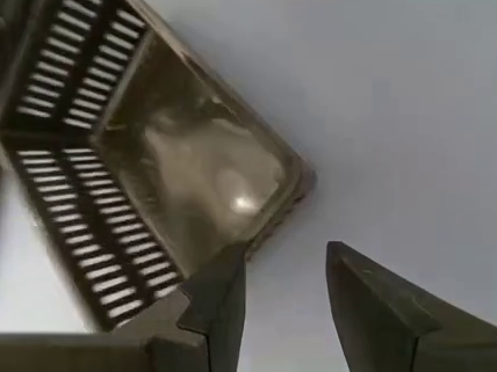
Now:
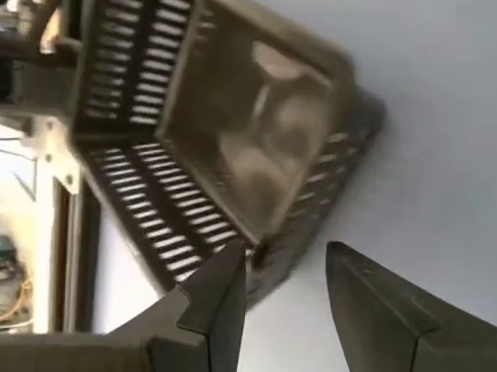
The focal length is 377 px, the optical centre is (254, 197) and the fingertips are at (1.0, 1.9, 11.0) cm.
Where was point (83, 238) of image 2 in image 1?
out of view
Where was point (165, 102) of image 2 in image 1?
[104, 109]
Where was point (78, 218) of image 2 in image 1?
out of view
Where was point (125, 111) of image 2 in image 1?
[61, 113]
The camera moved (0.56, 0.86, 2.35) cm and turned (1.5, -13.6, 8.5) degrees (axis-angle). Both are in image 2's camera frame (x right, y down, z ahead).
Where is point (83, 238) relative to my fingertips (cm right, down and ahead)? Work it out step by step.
In image 1: out of view, so can't triangulate
Estimated depth ≈ 32.5 cm
Right of the camera = (x - centre x) × depth / focal length = (83 - 254) × 32.5 / 377 = -14.7 cm
Down from the camera = (y - centre y) × depth / focal length = (238 - 197) × 32.5 / 377 = 3.5 cm
From the fingertips = (right, down, depth) - fingertips = (-14.7, 3.5, 32.5) - (1.0, 1.9, 11.0) = (-15.7, 1.6, 21.5) cm
Between the fingers? no
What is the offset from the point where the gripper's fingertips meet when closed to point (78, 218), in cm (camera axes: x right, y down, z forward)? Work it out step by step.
In image 1: out of view, so can't triangulate
Estimated depth ≈ 31.9 cm
Right of the camera = (x - centre x) × depth / focal length = (78 - 254) × 31.9 / 377 = -14.9 cm
Down from the camera = (y - centre y) × depth / focal length = (218 - 197) × 31.9 / 377 = 1.8 cm
From the fingertips = (right, down, depth) - fingertips = (-14.9, 1.8, 31.9) - (1.0, 1.9, 11.0) = (-15.9, -0.1, 20.9) cm
Between the fingers? no
